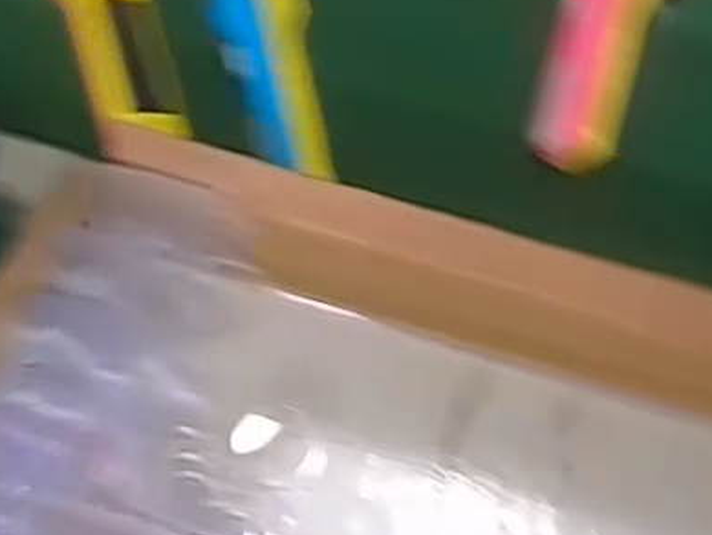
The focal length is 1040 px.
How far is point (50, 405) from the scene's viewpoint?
53.2cm

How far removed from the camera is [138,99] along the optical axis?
2.105ft

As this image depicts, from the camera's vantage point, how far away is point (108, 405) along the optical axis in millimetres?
539

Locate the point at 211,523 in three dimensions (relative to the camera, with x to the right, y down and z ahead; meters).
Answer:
(-0.075, 0.132, 0.520)

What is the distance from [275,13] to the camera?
667 mm

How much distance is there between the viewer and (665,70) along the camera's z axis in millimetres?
866

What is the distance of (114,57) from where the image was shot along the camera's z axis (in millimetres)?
659

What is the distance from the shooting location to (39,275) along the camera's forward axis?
1.866 feet

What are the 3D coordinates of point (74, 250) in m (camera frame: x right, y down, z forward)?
(-0.158, -0.008, 0.579)

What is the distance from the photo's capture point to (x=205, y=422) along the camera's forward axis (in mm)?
546

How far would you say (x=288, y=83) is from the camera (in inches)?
25.36

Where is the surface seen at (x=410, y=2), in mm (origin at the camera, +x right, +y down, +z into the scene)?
(34, -168, 709)
